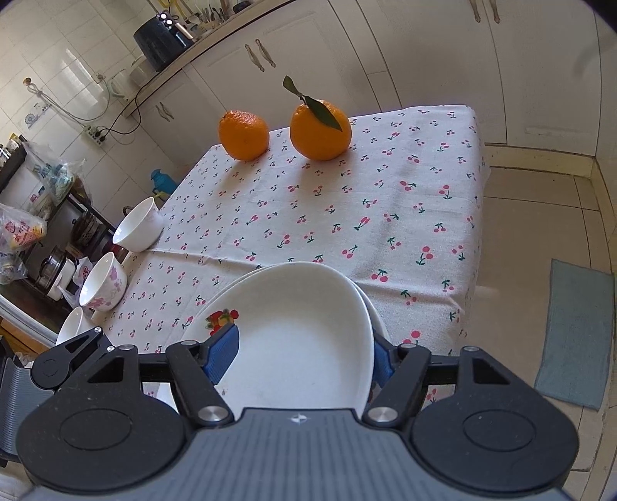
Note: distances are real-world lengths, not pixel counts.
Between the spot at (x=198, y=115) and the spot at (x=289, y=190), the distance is 53.8in.
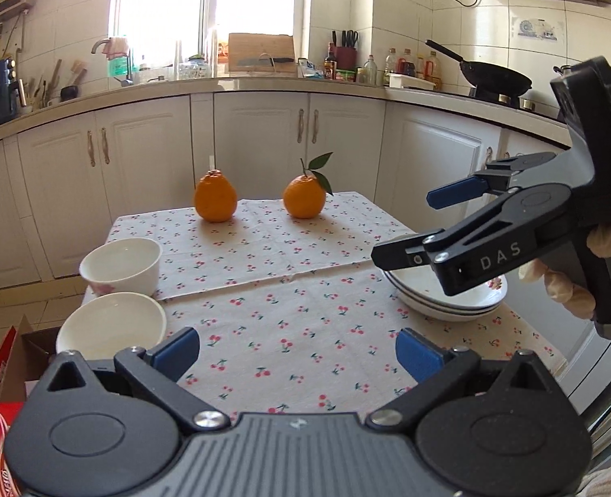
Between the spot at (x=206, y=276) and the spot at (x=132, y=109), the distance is 35.1in.
